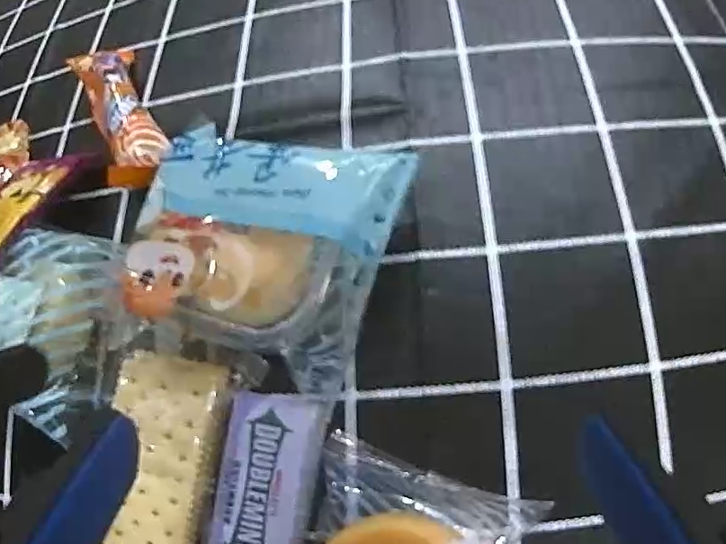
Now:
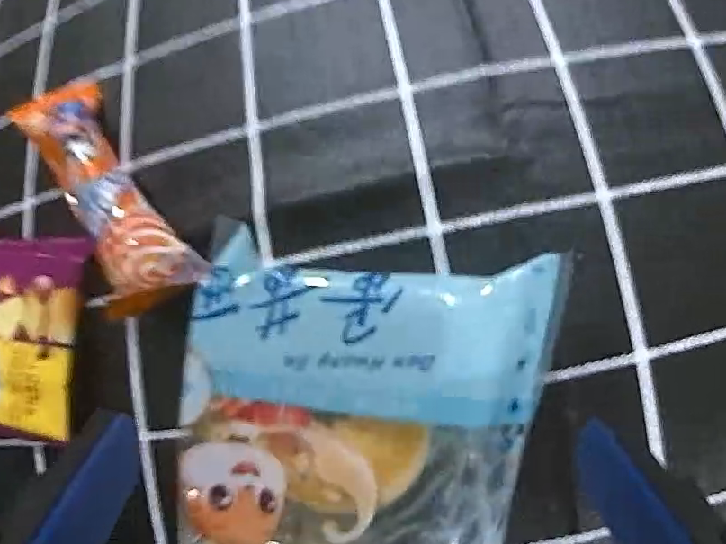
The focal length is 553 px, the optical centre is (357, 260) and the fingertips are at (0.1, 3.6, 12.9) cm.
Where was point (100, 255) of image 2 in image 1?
[112, 145]
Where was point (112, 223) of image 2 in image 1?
[125, 123]
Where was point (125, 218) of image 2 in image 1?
[135, 121]
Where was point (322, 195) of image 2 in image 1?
[275, 127]
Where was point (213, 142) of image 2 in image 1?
[209, 92]
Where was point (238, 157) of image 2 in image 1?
[224, 103]
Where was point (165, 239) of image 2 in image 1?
[159, 138]
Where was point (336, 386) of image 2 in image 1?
[243, 207]
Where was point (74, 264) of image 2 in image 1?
[91, 166]
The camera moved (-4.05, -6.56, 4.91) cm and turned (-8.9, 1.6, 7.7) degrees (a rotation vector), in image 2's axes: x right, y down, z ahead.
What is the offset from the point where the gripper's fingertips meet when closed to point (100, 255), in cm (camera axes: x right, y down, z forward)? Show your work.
Same point in image 1: (112, 145)
Lens distortion: significant, but it mostly cancels in the depth
With the camera's turn undone = (112, 145) rotated by (8.9, -1.6, -7.7) degrees = (63, 87)
Disparity in y = 87 - 255 = -168 px
Pixels from centre = 87 - 260 = -173 px
Depth = (focal length * move down - pixels from centre * move ahead) / disparity = (553 * (-6.56) - (-173) * 4.91) / (-168) = (-3627.68 - (-849.43)) / (-168) = -2778.25 / (-168) = 16.5 cm
Right of the camera: about -8.3 cm
Down from the camera: about -0.1 cm
From the fingertips = (right, down, depth) - fingertips = (-8.3, -0.1, 16.5) - (0.1, 3.6, 12.9) = (-8.4, -3.7, 3.6) cm
Would closing now pinch that exact spot? no
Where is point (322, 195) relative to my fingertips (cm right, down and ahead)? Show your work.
Same point in image 1: (275, 127)
Lens distortion: small
With the camera's turn undone = (275, 127) rotated by (8.9, -1.6, -7.7) degrees = (231, 45)
Disparity in y = 45 - 195 = -150 px
Pixels from centre = 45 - 260 = -215 px
Depth = (focal length * move down - pixels from centre * move ahead) / disparity = (553 * (-6.56) - (-215) * 4.91) / (-150) = (-3627.68 - (-1055.65)) / (-150) = -2572.03 / (-150) = 17.1 cm
Right of the camera = (x - centre x) * depth / focal length = (322 - 357) * 17.1 / 553 = -1.1 cm
Down from the camera = (y - centre y) * depth / focal length = (195 - 260) * 17.1 / 553 = -2.0 cm
From the fingertips = (right, down, depth) - fingertips = (-1.1, -2.0, 17.1) - (0.1, 3.6, 12.9) = (-1.2, -5.6, 4.2) cm
Would closing now pinch that exact spot? no
